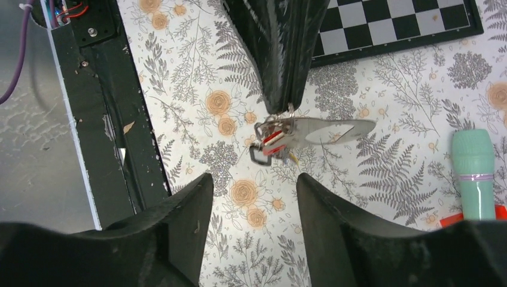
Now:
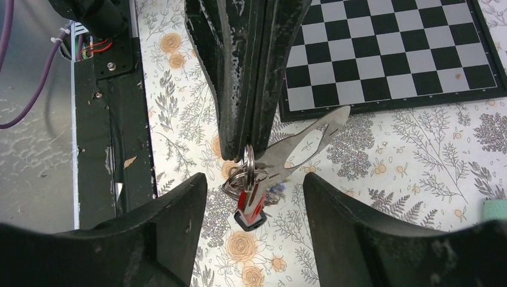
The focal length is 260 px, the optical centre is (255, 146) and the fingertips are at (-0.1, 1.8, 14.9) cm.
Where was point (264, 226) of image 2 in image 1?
[263, 173]
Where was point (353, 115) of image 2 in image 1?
[337, 64]
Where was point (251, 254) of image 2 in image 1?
[253, 198]
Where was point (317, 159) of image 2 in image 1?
[307, 108]
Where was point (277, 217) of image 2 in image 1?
[273, 165]
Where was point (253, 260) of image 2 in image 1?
[256, 204]
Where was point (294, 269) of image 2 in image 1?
[292, 207]
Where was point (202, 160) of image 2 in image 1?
[199, 119]
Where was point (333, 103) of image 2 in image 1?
[318, 53]
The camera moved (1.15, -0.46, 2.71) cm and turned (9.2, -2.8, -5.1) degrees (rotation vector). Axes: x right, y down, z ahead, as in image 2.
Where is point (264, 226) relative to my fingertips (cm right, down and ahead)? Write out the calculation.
In image 1: (263, 173)
Lens distortion: small
With the camera's turn undone = (263, 173) rotated by (-9.2, 2.8, 5.1) degrees = (272, 218)
Disparity in x = 272 − 264 = 8 px, too small to triangulate
Estimated depth ≈ 35.9 cm
Right of the camera = (x − centre x) × depth / focal length = (264 − 255) × 35.9 / 260 = 1.2 cm
Down from the camera = (y − centre y) × depth / focal length = (226 − 146) × 35.9 / 260 = 11.0 cm
From the fingertips = (right, down, depth) − fingertips = (1.2, 11.0, 35.9) − (-0.1, 1.8, 14.9) = (1.3, 9.2, 21.0) cm
Between the fingers? no
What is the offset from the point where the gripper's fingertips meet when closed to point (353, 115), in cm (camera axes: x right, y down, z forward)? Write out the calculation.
In image 1: (337, 64)
Lens distortion: small
With the camera's turn undone = (337, 64) rotated by (-9.2, 2.8, 5.1) degrees = (353, 115)
Disparity in x = 353 − 353 = 0 px, too small to triangulate
Estimated depth ≈ 37.1 cm
Right of the camera = (x − centre x) × depth / focal length = (353 − 255) × 37.1 / 260 = 14.0 cm
Down from the camera = (y − centre y) × depth / focal length = (115 − 146) × 37.1 / 260 = -4.4 cm
From the fingertips = (right, down, depth) − fingertips = (14.0, -4.4, 37.1) − (-0.1, 1.8, 14.9) = (14.1, -6.2, 22.2) cm
Between the fingers? no
